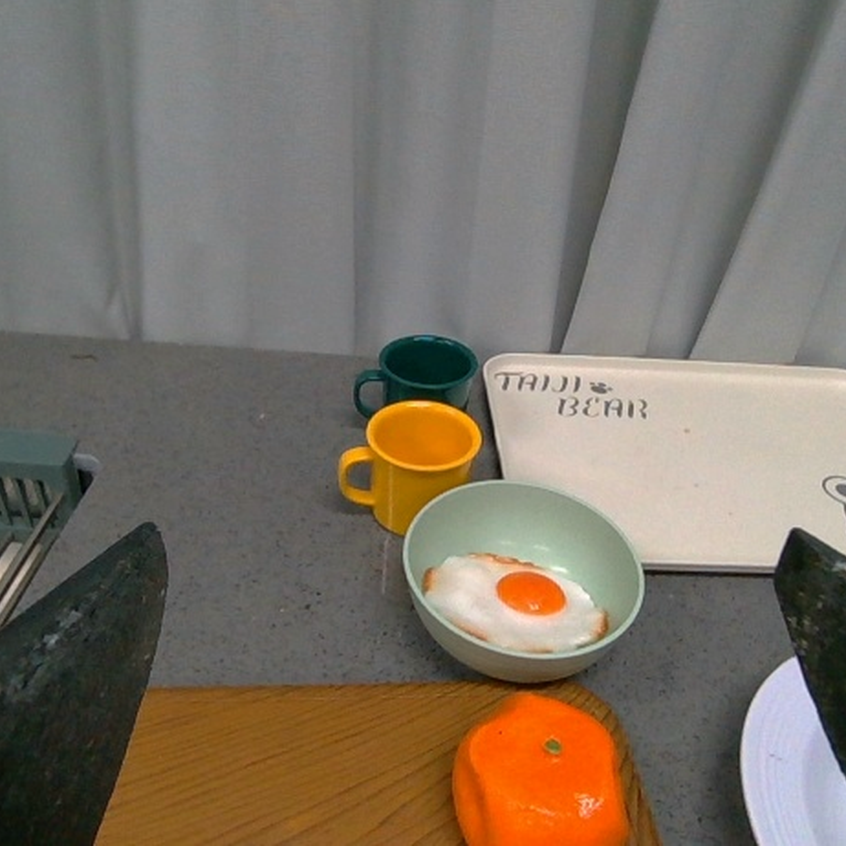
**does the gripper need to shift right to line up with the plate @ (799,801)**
yes

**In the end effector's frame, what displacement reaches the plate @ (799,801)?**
right 0.172 m, down 0.247 m and forward 0.118 m

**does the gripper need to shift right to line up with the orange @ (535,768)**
yes

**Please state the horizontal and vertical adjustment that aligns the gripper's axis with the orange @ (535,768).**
right 0.045 m and down 0.202 m

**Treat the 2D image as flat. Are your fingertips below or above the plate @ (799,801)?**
above

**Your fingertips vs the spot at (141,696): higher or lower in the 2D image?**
higher

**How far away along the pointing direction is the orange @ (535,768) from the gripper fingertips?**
around 0.104 m

